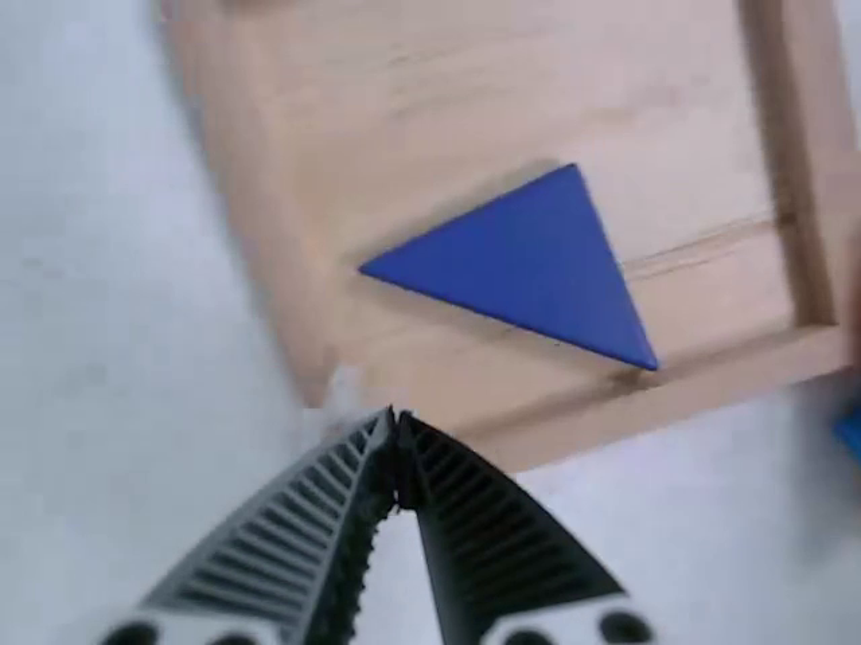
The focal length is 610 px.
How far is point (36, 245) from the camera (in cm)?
13.1
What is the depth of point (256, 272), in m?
0.131
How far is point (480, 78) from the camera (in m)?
0.123
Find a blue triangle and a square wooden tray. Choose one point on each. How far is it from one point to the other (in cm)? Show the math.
Blue triangle: at (528, 261), depth ≈ 12.9 cm
Square wooden tray: at (359, 121), depth ≈ 12.4 cm
Offset across the image ≈ 4.5 cm
Depth offset = 12.9 − 12.4 = 0.5 cm
Distance = √(offset across the image² + depth offset²) = √(4.5² + 0.5²) = 4.5 cm
